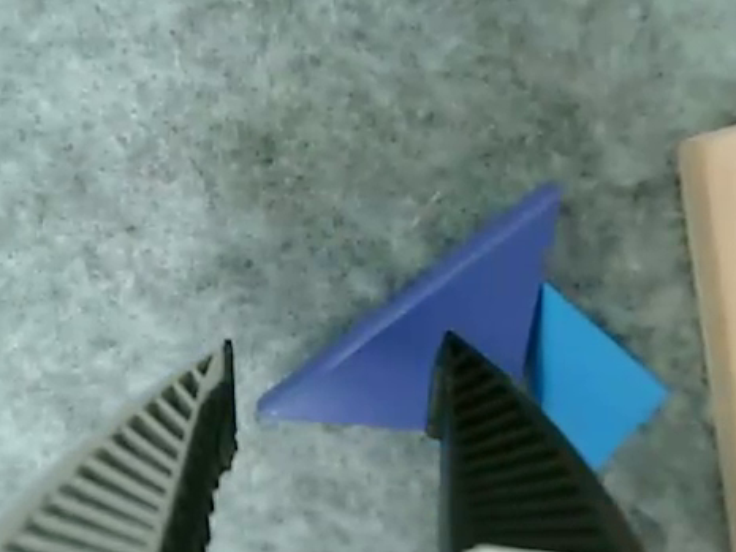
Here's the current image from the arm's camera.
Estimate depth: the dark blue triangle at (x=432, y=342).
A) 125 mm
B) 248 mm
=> A) 125 mm
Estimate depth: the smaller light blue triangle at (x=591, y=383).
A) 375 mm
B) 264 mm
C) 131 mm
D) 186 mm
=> C) 131 mm
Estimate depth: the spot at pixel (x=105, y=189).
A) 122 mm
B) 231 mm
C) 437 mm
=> A) 122 mm
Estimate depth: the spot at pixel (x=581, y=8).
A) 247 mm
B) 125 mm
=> B) 125 mm
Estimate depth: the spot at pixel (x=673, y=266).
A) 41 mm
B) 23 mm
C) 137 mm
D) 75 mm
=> C) 137 mm
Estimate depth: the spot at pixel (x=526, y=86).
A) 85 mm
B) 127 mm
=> B) 127 mm
